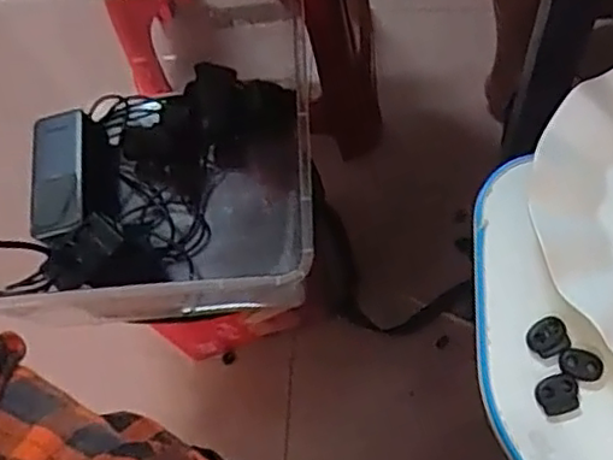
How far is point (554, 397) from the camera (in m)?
0.367
